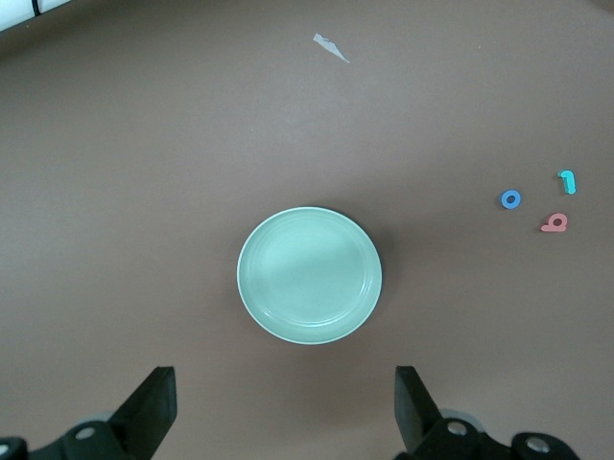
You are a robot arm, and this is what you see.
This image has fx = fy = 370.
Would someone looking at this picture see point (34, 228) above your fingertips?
Yes.
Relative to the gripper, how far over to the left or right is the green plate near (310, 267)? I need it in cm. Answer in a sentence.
The sideways correction needed to align the end effector with the green plate is 1.0 centimeters right.
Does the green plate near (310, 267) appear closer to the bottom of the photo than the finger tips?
No.
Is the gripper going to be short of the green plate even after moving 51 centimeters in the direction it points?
no
